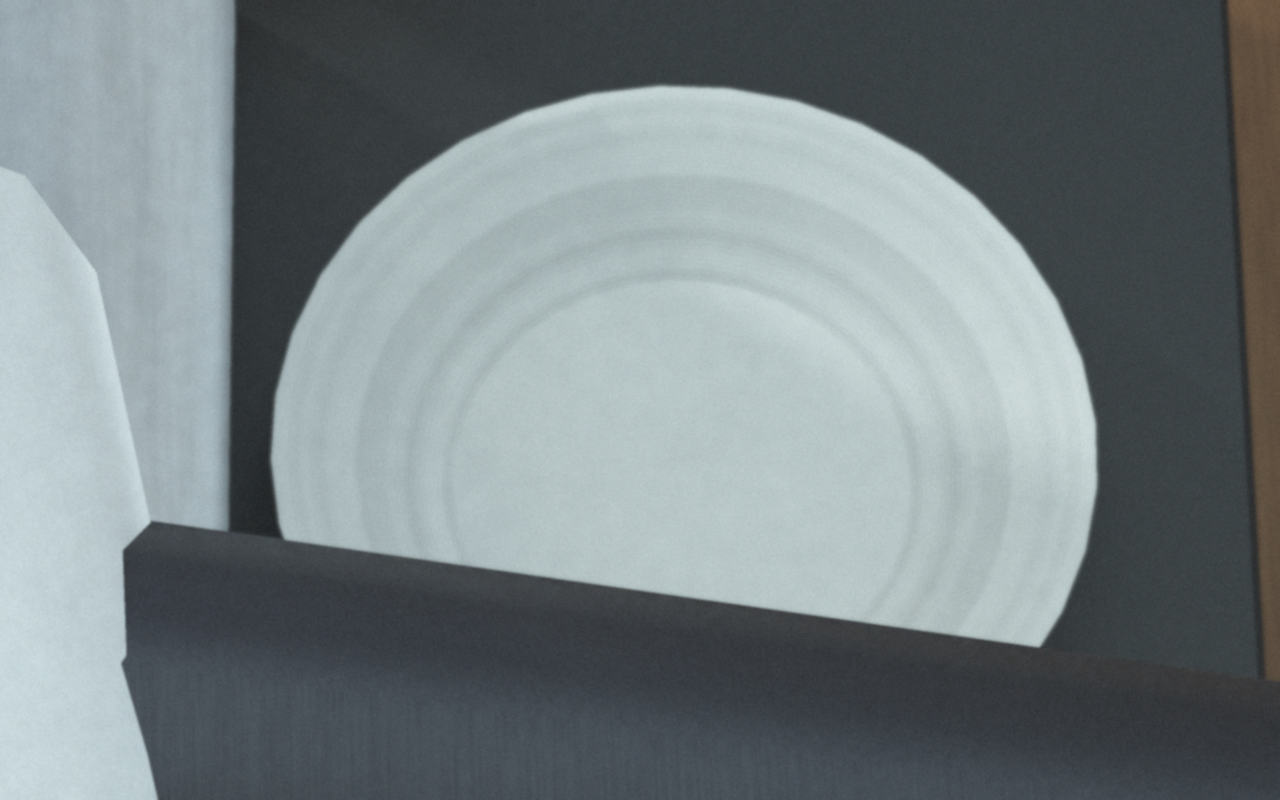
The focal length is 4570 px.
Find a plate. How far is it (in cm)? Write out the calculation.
Location: (697, 372)
Opposite edges: (315, 286), (1089, 397)
Span in the image = sqrt((1089 - 315)**2 + (397 - 286)**2) = 782 px
True span ~ 15.8 cm
Distance = focal length * true span / span in the image = 4570 * 15.8 / 782 = 92.3 cm
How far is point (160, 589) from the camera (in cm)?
46.2
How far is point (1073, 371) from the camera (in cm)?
92.1
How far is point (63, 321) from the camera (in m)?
0.472
